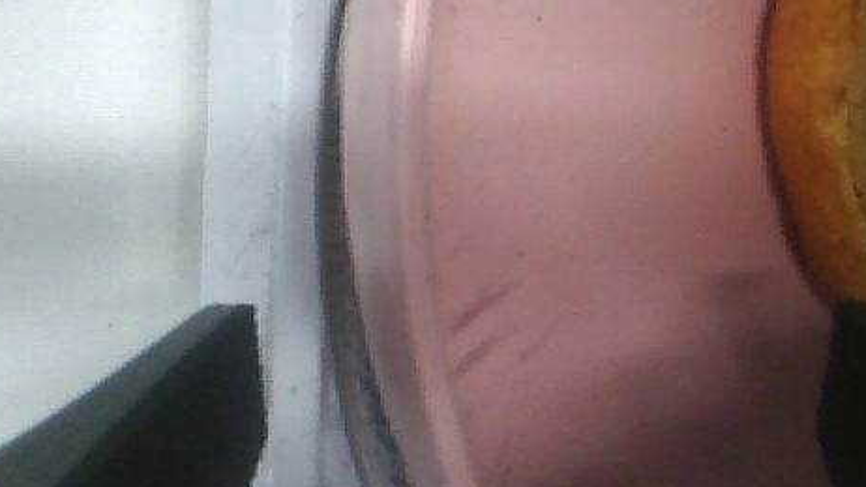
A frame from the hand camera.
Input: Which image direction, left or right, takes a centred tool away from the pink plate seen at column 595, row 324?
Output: left
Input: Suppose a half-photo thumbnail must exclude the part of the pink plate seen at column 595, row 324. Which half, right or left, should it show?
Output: left
